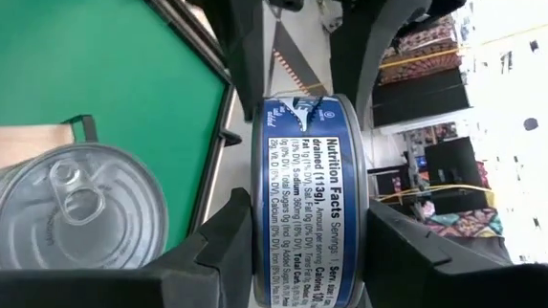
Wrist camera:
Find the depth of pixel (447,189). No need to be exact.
83 in.

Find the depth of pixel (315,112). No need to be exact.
4 in.

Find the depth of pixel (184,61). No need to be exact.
27 in.

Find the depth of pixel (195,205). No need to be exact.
25 in.

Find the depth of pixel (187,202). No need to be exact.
25 in.

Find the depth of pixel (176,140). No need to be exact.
25 in.

